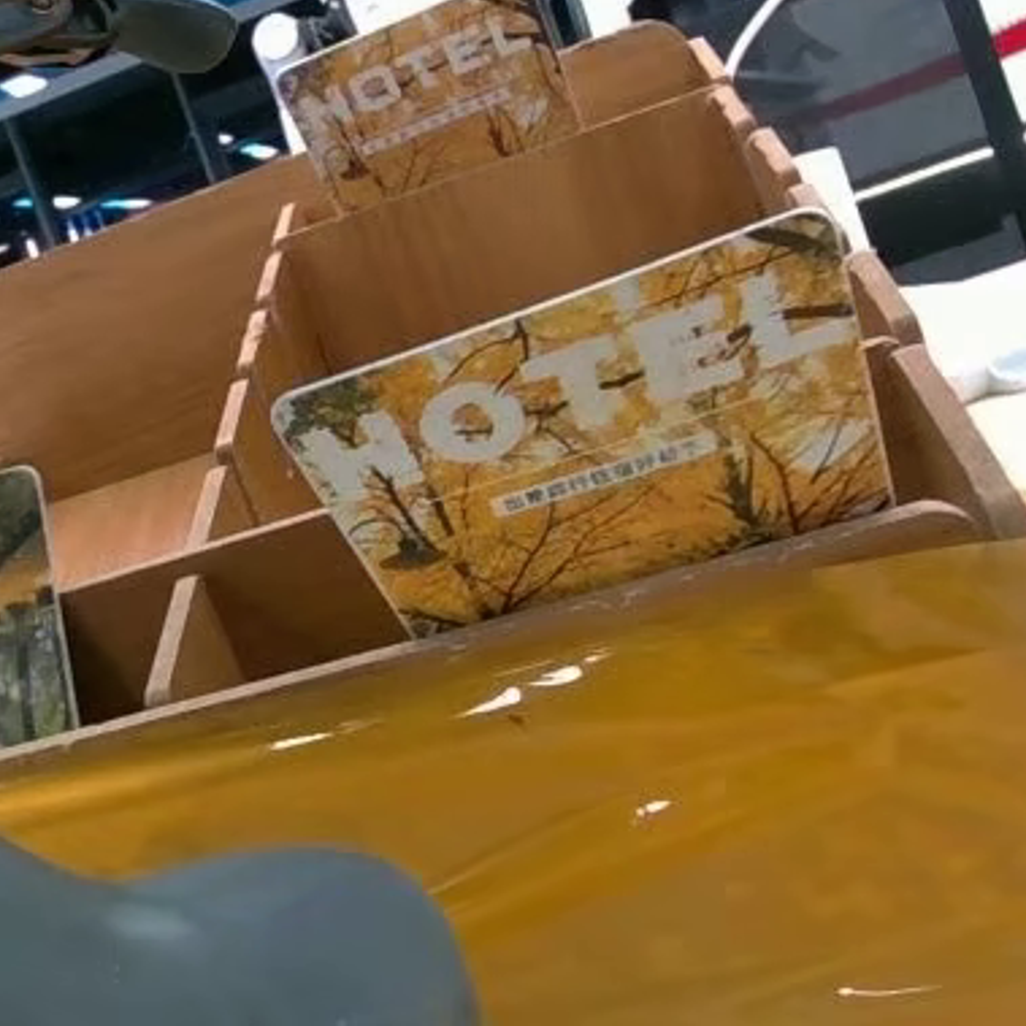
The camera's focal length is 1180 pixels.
The longest side of the card seen at <632, 431> is approximately 53 mm.
